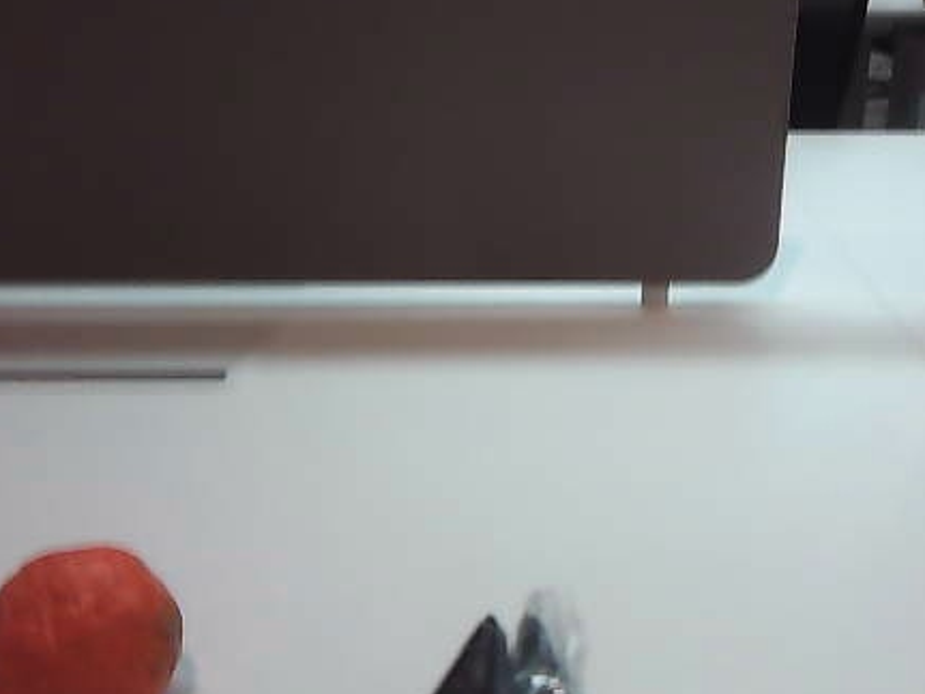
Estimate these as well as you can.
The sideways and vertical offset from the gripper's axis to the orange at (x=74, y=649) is 193 millimeters left and 233 millimeters down.
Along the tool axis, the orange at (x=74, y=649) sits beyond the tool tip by 167 millimeters.
